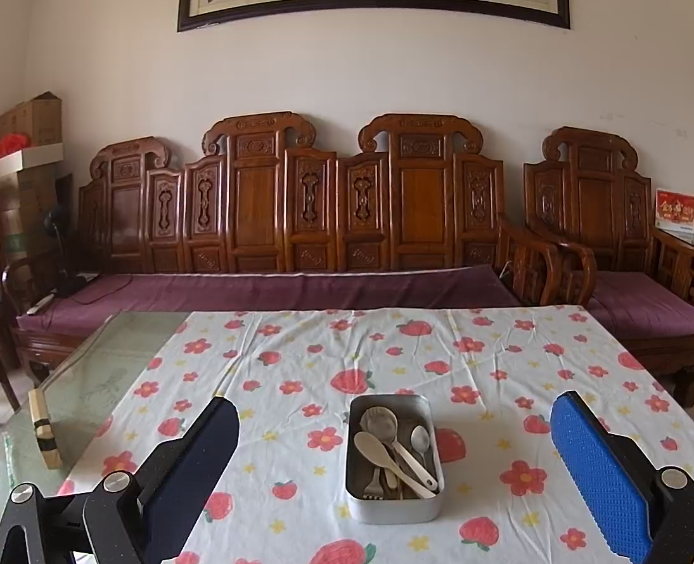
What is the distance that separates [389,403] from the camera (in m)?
0.589

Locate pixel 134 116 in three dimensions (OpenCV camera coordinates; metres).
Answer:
(-1.072, -0.807, 1.598)

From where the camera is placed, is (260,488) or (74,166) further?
(74,166)

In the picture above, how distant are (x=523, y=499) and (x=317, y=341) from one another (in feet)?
1.801

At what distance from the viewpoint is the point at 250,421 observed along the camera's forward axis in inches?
24.18

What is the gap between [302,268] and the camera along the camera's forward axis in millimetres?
1633

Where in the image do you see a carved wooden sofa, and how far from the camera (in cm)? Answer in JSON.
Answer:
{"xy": [295, 211], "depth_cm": 160.2}

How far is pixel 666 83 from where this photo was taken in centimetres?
127.1

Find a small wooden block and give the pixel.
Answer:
(44, 436)

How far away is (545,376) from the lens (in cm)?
67.5

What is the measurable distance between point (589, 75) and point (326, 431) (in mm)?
1803

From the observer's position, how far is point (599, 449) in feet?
0.250

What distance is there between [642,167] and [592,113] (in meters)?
0.386

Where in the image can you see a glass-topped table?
(85, 384)

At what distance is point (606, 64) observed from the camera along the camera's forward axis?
51.52 inches

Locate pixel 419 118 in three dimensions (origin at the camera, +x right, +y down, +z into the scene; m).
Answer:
(0.286, -0.674, 1.488)

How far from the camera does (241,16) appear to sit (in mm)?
1406

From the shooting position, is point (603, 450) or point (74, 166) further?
point (74, 166)

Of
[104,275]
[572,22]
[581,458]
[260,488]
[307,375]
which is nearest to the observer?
[581,458]

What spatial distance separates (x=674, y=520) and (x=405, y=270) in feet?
5.025

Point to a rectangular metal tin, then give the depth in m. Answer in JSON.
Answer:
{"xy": [395, 507], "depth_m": 0.399}
